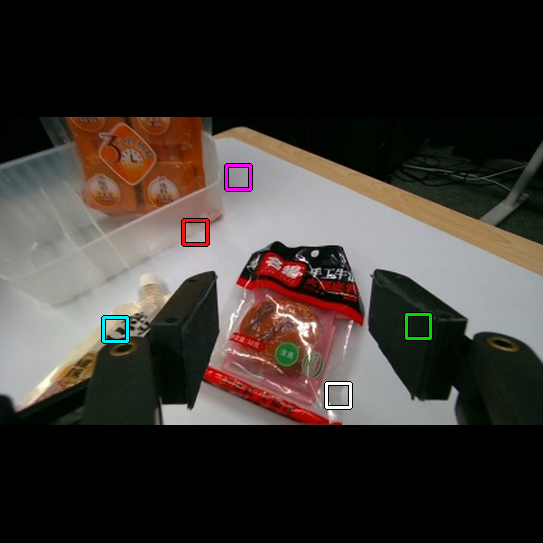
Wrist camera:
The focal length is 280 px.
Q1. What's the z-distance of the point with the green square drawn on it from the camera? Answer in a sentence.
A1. The estimated depth of the point with the green square drawn on it from the camera is 7.5 centimeters.

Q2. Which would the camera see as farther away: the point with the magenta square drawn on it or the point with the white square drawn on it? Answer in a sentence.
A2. Between the point with the white square drawn on it and the point with the magenta square drawn on it, the one that lies farther from the camera is the point with the magenta square drawn on it.

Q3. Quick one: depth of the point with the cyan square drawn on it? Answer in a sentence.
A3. From the lens, the point with the cyan square drawn on it is about 23.1 centimeters away.

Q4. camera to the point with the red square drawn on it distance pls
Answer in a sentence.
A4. The camera depth at the point with the red square drawn on it is 33.4 centimeters.

